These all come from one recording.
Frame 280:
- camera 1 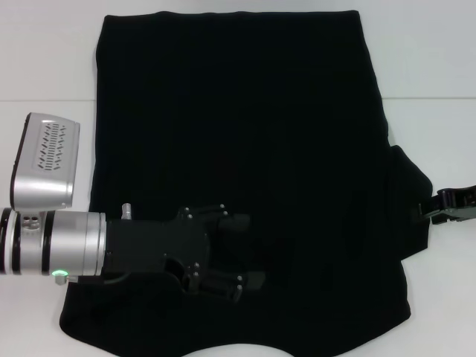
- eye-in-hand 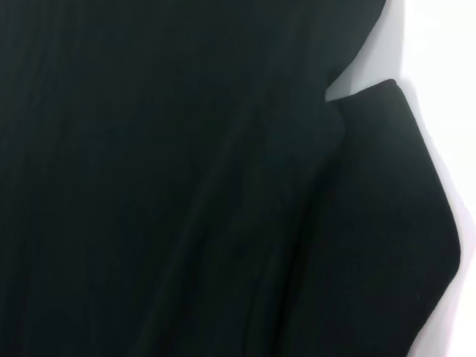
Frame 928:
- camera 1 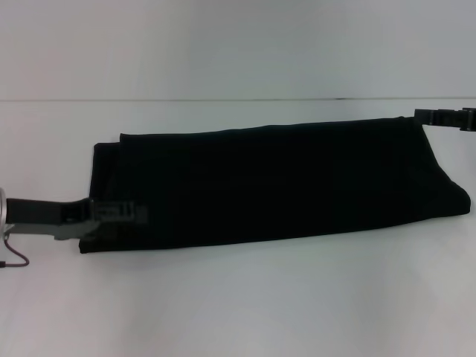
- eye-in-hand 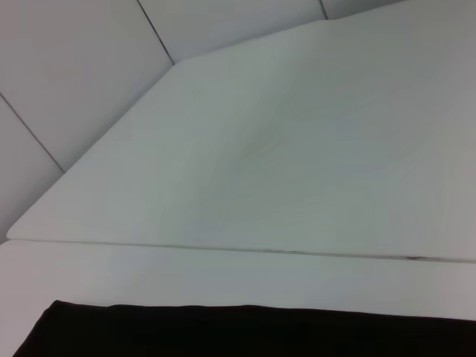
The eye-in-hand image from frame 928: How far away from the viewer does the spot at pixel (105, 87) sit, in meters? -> 1.048
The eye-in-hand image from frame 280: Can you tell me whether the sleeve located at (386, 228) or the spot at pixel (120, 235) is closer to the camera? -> sleeve located at (386, 228)
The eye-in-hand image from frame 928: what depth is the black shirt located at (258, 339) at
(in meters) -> 0.400
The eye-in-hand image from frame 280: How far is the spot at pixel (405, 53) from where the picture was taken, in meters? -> 0.251
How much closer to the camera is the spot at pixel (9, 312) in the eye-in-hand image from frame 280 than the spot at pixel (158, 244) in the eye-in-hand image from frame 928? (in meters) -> 0.291
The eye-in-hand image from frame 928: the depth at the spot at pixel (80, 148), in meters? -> 1.000
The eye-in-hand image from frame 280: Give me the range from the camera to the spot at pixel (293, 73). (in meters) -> 0.273
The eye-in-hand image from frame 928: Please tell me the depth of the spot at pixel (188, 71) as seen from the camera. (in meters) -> 1.113
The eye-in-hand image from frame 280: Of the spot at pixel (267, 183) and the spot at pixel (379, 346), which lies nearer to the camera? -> spot at pixel (379, 346)
